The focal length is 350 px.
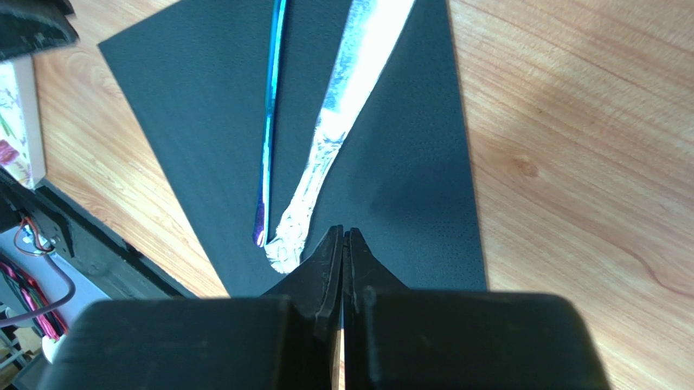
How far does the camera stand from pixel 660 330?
125 mm

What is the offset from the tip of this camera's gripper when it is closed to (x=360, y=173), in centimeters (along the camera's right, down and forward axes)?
(0.9, -2.6, 0.6)

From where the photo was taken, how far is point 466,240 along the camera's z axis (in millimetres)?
145

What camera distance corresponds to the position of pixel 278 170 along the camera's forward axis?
7.11 inches

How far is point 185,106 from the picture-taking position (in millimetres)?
193

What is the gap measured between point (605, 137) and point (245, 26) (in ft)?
0.453

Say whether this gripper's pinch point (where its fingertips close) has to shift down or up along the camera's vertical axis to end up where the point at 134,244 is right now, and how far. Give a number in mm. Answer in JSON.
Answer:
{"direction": "down", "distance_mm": 31}

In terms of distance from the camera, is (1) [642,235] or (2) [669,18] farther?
(1) [642,235]

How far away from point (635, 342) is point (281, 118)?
0.559 ft

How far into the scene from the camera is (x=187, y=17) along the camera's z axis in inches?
6.30

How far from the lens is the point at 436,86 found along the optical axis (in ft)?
0.395

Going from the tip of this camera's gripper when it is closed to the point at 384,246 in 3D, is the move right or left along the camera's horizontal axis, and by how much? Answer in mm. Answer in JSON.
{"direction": "right", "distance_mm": 21}

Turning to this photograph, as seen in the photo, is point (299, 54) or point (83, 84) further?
point (83, 84)

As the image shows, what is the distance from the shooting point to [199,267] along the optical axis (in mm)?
288

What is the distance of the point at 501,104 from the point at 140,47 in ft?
0.602

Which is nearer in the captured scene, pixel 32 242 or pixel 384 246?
pixel 384 246

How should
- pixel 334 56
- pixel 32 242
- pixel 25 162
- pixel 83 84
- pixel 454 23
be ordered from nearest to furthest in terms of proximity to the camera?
1. pixel 454 23
2. pixel 334 56
3. pixel 83 84
4. pixel 25 162
5. pixel 32 242

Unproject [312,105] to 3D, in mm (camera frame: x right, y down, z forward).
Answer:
(-13, -38, 150)

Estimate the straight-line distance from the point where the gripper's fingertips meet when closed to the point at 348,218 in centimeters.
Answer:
2.4

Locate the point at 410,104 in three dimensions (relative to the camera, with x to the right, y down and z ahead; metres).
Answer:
(0.025, -0.033, 0.128)

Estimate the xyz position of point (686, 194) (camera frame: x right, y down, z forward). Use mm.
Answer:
(101, 0, 102)

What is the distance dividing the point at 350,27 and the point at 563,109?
0.075 metres

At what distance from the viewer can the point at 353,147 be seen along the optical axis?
15.0 cm

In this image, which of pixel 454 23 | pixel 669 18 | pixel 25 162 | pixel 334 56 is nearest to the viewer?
pixel 669 18

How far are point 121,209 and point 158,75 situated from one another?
0.171 m

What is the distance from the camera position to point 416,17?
0.113 meters
